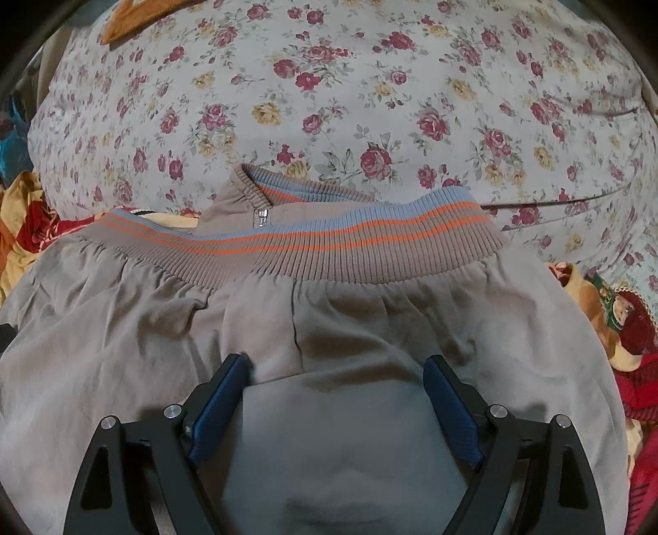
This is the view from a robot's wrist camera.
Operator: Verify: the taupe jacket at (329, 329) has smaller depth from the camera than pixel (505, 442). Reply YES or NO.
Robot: NO.
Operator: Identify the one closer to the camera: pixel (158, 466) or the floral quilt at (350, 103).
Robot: pixel (158, 466)
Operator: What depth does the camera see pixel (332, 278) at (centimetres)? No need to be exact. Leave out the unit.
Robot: 13
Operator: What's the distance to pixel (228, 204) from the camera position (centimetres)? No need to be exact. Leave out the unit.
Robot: 17
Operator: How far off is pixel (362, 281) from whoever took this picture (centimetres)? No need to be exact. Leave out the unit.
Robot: 13
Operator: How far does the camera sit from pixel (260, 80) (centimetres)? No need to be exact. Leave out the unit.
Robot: 17
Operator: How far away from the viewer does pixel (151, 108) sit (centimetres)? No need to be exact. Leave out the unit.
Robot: 18
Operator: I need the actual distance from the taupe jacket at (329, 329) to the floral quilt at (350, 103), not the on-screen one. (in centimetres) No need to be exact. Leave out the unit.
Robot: 18
